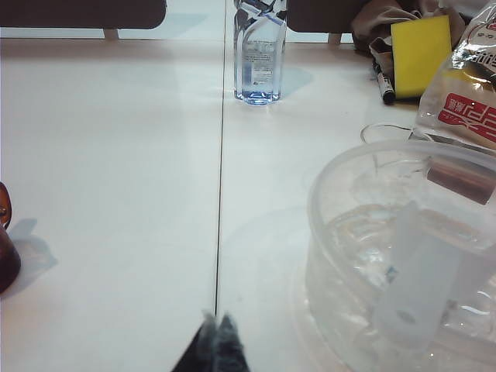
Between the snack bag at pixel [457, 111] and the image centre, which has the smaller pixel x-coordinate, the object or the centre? The centre
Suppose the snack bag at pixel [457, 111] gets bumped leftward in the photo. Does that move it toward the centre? Yes
